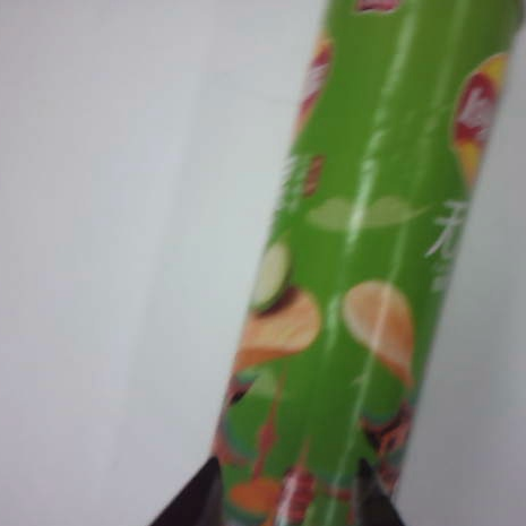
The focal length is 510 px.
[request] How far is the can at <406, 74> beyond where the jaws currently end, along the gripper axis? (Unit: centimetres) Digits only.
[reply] 10.2
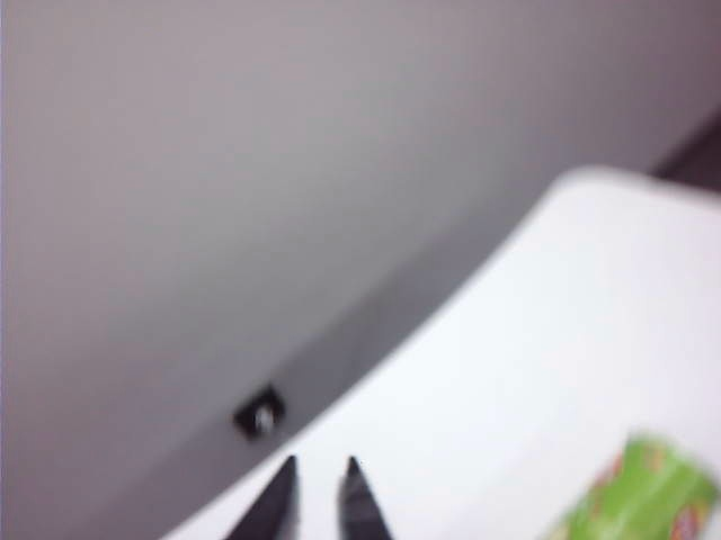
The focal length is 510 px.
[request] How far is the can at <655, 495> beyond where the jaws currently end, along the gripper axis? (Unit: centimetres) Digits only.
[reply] 15.6
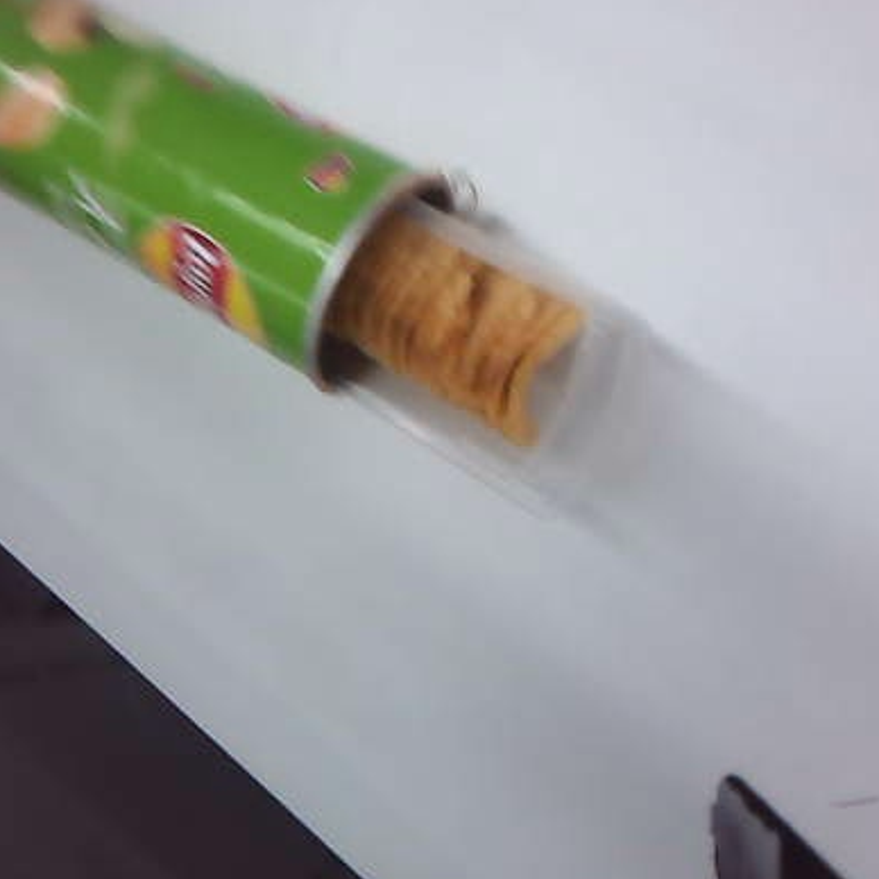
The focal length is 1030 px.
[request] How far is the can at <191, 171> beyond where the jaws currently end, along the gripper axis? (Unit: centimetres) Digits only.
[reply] 20.3
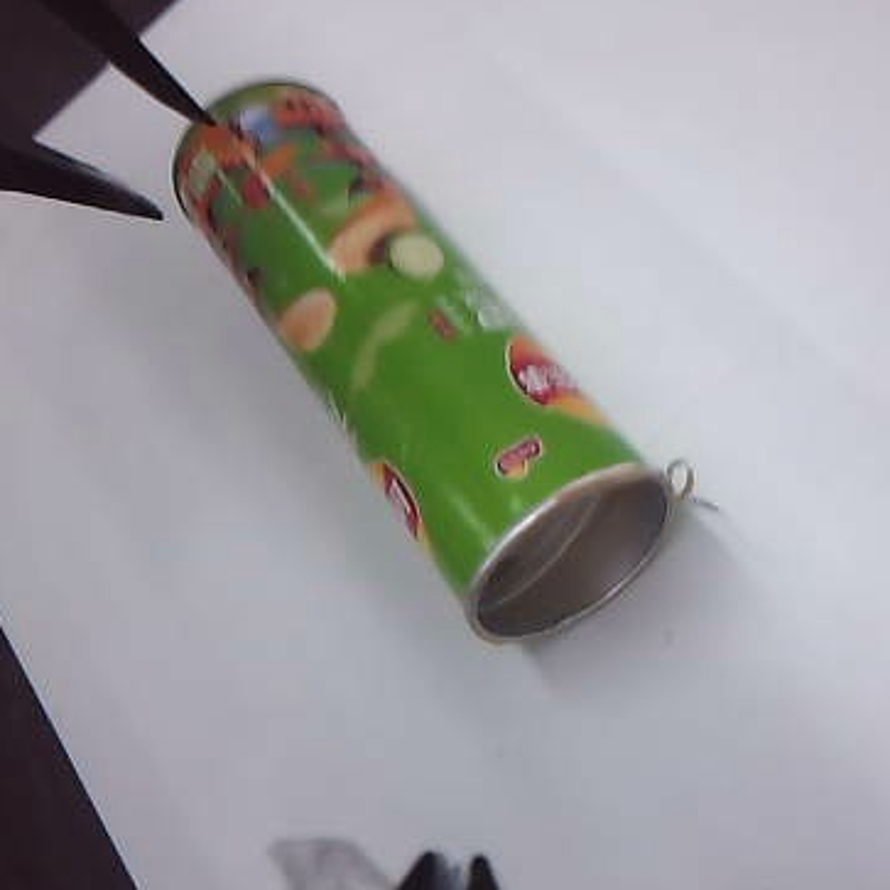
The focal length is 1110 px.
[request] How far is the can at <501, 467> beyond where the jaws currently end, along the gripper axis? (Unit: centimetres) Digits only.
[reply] 19.0
